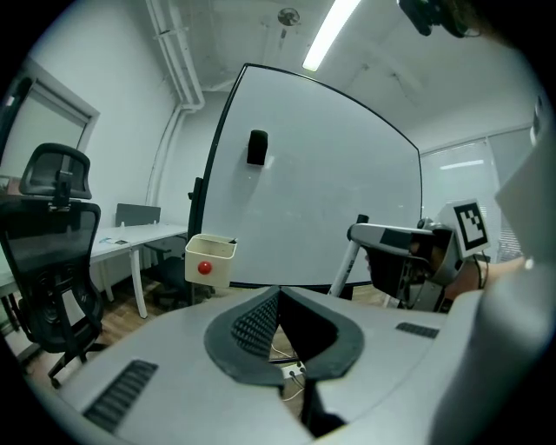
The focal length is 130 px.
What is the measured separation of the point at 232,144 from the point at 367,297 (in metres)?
2.626

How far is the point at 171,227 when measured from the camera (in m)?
1.544

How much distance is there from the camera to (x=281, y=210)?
409 millimetres

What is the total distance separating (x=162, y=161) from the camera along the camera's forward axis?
60.17 inches

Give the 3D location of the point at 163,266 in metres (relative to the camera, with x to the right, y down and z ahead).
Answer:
(-0.991, 0.385, 0.905)

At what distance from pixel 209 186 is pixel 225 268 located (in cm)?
24.7

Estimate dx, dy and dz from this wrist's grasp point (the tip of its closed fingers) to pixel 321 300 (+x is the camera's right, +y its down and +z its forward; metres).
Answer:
(0.023, 0.000, -0.030)

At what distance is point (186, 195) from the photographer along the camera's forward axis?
5.786 ft

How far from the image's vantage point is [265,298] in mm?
84

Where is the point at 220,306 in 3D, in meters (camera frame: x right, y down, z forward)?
(-0.035, 0.052, 0.070)

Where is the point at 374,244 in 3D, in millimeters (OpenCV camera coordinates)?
(117, 27, 135)

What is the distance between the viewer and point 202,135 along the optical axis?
173.5 centimetres

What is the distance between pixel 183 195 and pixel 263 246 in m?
2.007

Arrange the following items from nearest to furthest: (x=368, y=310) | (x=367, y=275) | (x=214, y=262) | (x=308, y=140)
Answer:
(x=368, y=310)
(x=214, y=262)
(x=308, y=140)
(x=367, y=275)

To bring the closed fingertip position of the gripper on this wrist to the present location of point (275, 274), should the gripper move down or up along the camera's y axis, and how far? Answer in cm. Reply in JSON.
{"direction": "down", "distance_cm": 11.9}

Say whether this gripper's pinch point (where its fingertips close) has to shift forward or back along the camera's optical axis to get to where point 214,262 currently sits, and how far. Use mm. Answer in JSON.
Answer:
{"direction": "forward", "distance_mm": 172}

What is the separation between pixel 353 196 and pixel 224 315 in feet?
1.764

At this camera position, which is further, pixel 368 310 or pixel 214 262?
pixel 214 262

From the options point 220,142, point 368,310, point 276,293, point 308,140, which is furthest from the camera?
point 308,140

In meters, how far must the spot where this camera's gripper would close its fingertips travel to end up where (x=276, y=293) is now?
0.017

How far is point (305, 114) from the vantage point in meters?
0.408

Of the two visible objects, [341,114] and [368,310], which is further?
[341,114]

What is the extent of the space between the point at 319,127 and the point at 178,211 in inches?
85.20

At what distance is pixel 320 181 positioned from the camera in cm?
43.0

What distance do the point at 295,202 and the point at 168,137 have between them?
8.063ft

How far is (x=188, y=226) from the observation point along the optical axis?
350mm
